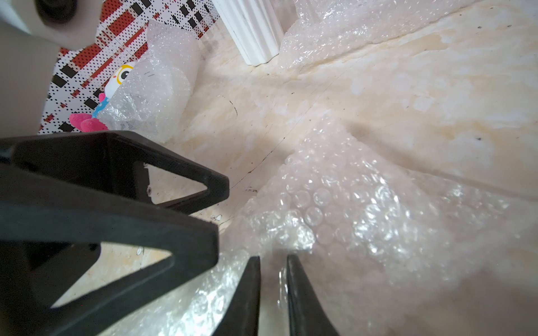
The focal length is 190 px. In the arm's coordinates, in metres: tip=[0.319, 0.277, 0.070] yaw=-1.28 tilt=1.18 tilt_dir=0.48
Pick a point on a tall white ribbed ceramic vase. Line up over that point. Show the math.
Tall white ribbed ceramic vase: at (249, 16)
Where the gripper would land: (281, 277)
Error right in the image ≈ -0.024 m
Error up in the image ≈ 0.303 m
Image right, in the arm's axes = (cos(yaw), sin(yaw)) = (cos(-1.28), sin(-1.28)) = (0.287, -0.958)
Image up, in the arm's axes = (-sin(yaw), cos(yaw)) = (0.958, 0.287)
Move = error right * image right + error up * image up = -0.024 * (0.287, -0.958) + 0.303 * (0.958, 0.287) = (0.283, 0.110) m
Target = tip + move = (0.319, 0.277) + (0.283, 0.110) = (0.602, 0.387) m
Length of the move = sqrt(0.283^2 + 0.110^2) = 0.304 m
Lined up already (within 0.02 m)? 0.304 >= 0.02, so no
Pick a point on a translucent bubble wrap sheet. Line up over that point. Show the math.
Translucent bubble wrap sheet: at (335, 26)
Where the gripper would land: (281, 277)
Error right in the image ≈ 0.078 m
Error up in the image ≈ 0.241 m
Image right, in the arm's axes = (cos(yaw), sin(yaw)) = (cos(-1.28), sin(-1.28)) = (0.287, -0.958)
Image up, in the arm's axes = (-sin(yaw), cos(yaw)) = (0.958, 0.287)
Move = error right * image right + error up * image up = 0.078 * (0.287, -0.958) + 0.241 * (0.958, 0.287) = (0.253, -0.006) m
Target = tip + move = (0.319, 0.277) + (0.253, -0.006) = (0.572, 0.271) m
Length of the move = sqrt(0.253^2 + (-0.006)^2) = 0.253 m
Lined up already (within 0.02 m)? 0.253 >= 0.02, so no
